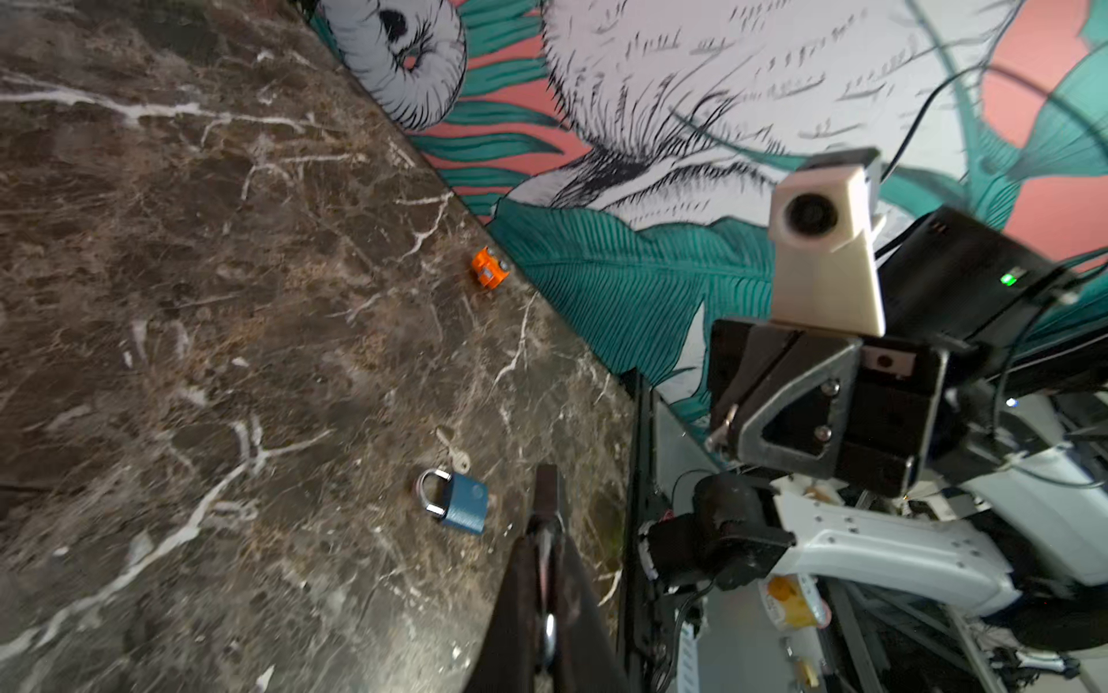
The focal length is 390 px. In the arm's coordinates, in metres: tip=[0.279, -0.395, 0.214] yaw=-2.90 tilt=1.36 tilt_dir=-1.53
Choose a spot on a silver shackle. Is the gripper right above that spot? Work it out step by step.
Silver shackle: pixel (546, 625)
Going straight down, the gripper lands at: (270, 676)
Gap right in the picture ≈ -0.011 m (measured parallel to the ground, though from here the point appears right of the landing spot)
Gap up in the picture ≈ -0.016 m (measured parallel to the ground, though from here the point appears above the landing spot)
Picture right, in the arm's axes = (cos(yaw), sin(yaw)) = (cos(-2.90), sin(-2.90)) = (-0.971, -0.239)
Picture up, in the arm's axes = (-sin(yaw), cos(yaw)) = (0.239, -0.971)
Move = gap right × picture right + gap up × picture up = -0.011 × (-0.971, -0.239) + (-0.016) × (0.239, -0.971) = (0.007, 0.018) m
Goal = tip + move = (0.279, -0.395) + (0.007, 0.018) = (0.286, -0.377) m
Distance to move = √(0.007² + 0.018²) = 0.019 m
Lined up (within 0.02 m)? 0.019 < 0.02, so yes
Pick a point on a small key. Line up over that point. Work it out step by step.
Small key: pixel (461, 460)
Going straight down, the gripper lands at: (270, 676)
Gap right in the picture ≈ 0.085 m
Gap up in the picture ≈ 0.142 m
Picture right, in the arm's axes = (cos(yaw), sin(yaw)) = (cos(-2.90), sin(-2.90)) = (-0.971, -0.239)
Picture up, in the arm's axes = (-sin(yaw), cos(yaw)) = (0.239, -0.971)
Move = gap right × picture right + gap up × picture up = 0.085 × (-0.971, -0.239) + 0.142 × (0.239, -0.971) = (-0.049, -0.158) m
Goal = tip + move = (0.279, -0.395) + (-0.049, -0.158) = (0.230, -0.553) m
Distance to move = √((-0.049)² + (-0.158)²) = 0.165 m
Lined up already (within 0.02 m)? 0.165 ≥ 0.02, so no
